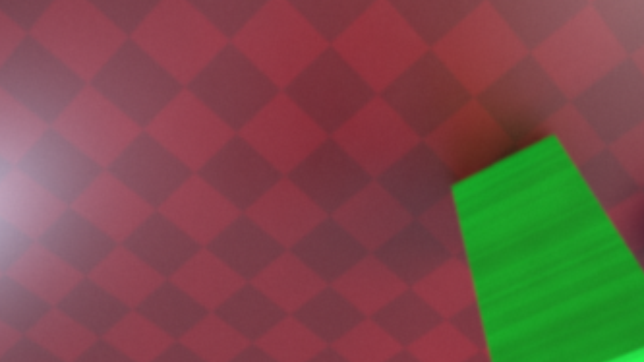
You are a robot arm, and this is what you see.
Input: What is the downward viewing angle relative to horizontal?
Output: around 61°
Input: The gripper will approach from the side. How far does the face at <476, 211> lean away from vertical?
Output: around 0°
